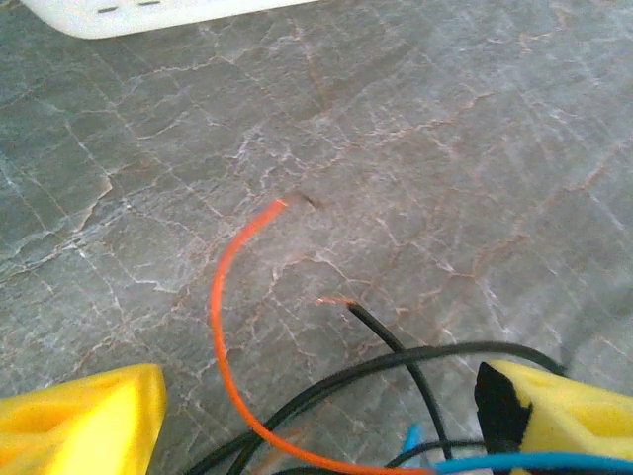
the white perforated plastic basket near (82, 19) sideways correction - 7cm left
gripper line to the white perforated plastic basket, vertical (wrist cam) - 8cm up
